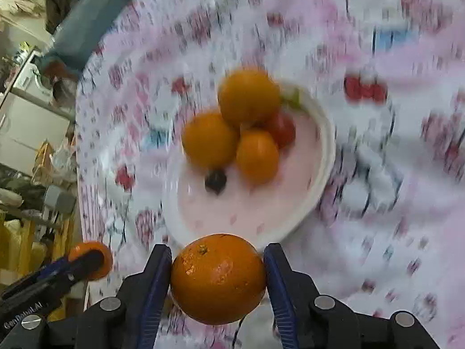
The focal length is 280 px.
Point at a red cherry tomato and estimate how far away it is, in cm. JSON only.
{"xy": [282, 127], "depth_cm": 25.3}
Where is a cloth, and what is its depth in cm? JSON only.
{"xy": [426, 11], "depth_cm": 17.3}
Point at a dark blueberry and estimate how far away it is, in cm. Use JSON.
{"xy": [214, 181], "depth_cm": 29.4}
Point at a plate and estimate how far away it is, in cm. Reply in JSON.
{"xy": [262, 214], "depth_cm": 25.0}
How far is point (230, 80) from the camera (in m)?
0.26
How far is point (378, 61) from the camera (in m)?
0.21
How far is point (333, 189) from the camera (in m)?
0.21
